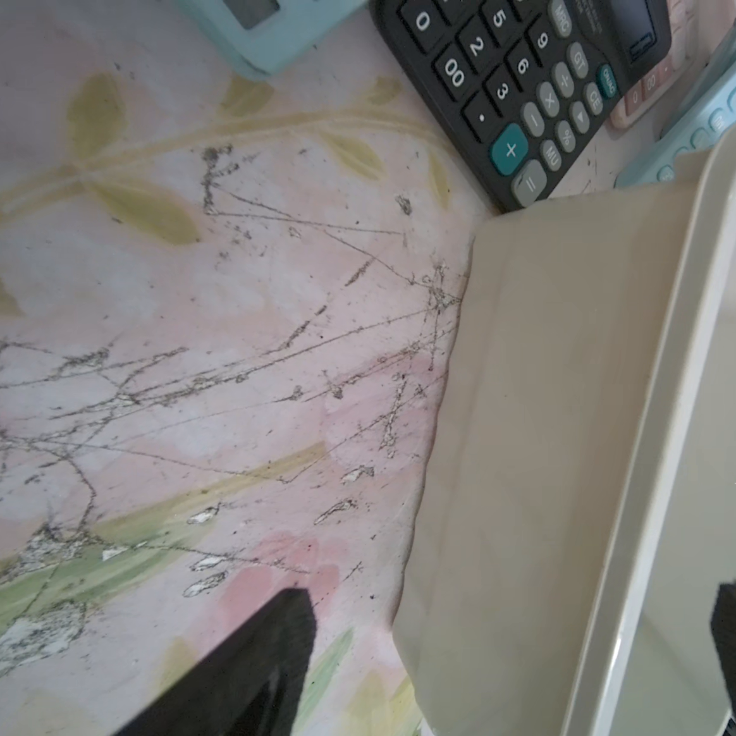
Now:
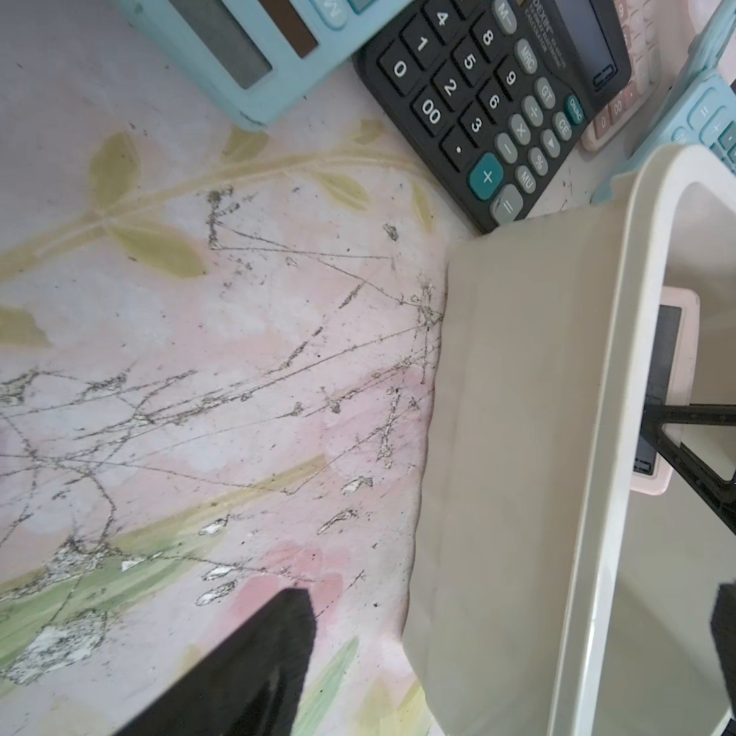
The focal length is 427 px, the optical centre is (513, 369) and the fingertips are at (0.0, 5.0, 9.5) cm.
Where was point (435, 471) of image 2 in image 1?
[443, 460]
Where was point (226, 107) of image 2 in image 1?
[225, 49]
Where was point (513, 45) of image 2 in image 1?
[547, 3]
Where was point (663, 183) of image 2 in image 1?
out of view
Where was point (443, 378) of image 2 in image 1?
[459, 364]
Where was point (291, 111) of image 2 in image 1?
[299, 61]
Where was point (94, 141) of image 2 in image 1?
[73, 81]
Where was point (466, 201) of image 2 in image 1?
[486, 176]
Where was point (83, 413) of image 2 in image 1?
[59, 391]
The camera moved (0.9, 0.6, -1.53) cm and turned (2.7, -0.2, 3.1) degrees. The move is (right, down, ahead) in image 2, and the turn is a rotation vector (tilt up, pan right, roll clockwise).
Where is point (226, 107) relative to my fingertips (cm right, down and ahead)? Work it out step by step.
Same point in image 1: (225, 49)
Lens distortion: small
Without the rotation = (225, 49) rotated by (-2.7, 0.2, -3.1) degrees = (221, 95)
Shift in y = 95 - 107 = -12 px
Pixels from centre = 95 - 369 = -274 px
Depth = (focal length * move down - pixels from centre * move ahead) / shift = (427 * 0.6 - (-274) * (-1.53)) / (-12) = (256.2 - 419.22) / (-12) = -163.02 / (-12) = 13.6 cm
Right of the camera ≈ -9.2 cm
Down from the camera ≈ -7.9 cm
Offset = (right, down, depth) - fingertips = (-9.2, -7.9, 13.6) - (0.0, 5.0, 9.5) = (-9.2, -12.9, 4.1) cm
Between the fingers? no
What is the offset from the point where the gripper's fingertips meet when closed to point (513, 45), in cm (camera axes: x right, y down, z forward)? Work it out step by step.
Same point in image 1: (547, 3)
Lens distortion: small, but non-square pixels can throw off triangulation
Estimated depth ≈ 23.6 cm
Right of the camera ≈ 0.0 cm
Down from the camera ≈ -16.8 cm
Offset = (right, down, depth) - fingertips = (0.0, -16.8, 23.6) - (0.0, 5.0, 9.5) = (0.0, -21.8, 14.1) cm
Between the fingers? no
